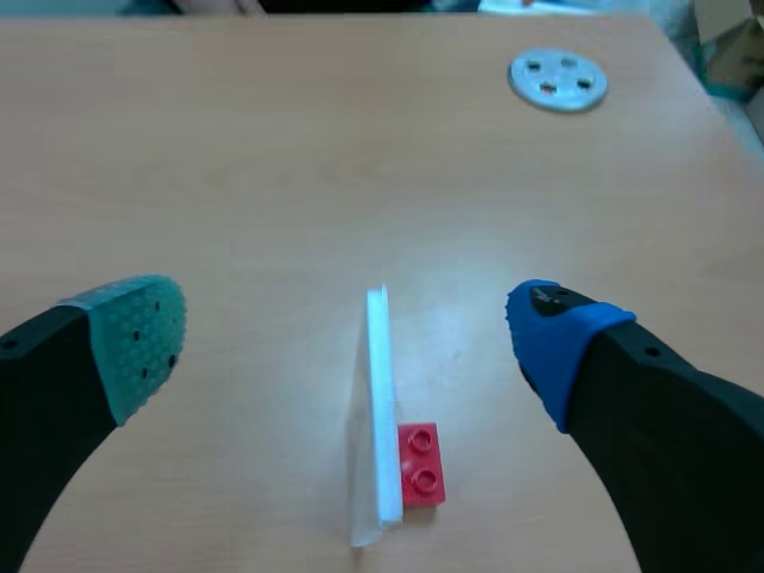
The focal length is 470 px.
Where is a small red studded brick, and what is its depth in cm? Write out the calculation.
Position in the image: (419, 463)
Endpoints: (418, 422), (424, 507)
Apparent span = √((424 − 418)² + (507 − 422)²) = 85 px
Real span ≈ 3.5 cm
Depth = focal length × real span / apparent span = 470 × 3.5 / 85 = 19.4 cm
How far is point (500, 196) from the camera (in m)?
0.322
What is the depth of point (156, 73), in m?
0.366
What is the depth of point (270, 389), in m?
0.235
